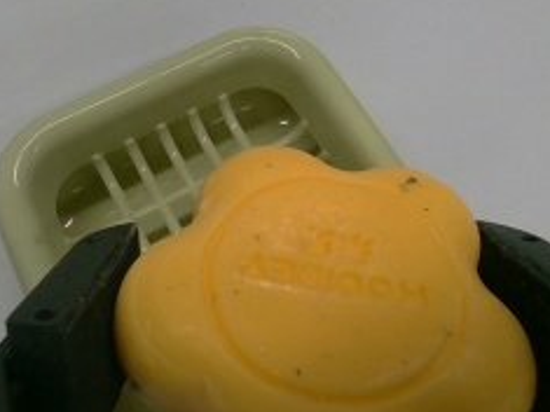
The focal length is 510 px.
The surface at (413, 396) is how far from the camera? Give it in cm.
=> 6.3 centimeters.
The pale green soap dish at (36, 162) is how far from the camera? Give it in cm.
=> 10.9 centimeters.
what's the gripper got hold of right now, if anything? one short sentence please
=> it's holding a yellow-orange bar of soap with a wavy, flower-like edge.
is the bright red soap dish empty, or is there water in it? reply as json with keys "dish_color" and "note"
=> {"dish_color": "pale green", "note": "the soap dish isn't red, and i can't tell if there's water in it"}
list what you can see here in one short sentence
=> there's a yellow-orange soap bar, a pale green soap dish, dark gripper fingers and a plain light grey surface.
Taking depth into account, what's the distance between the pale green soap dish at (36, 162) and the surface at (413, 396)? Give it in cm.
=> 9.0 centimeters.
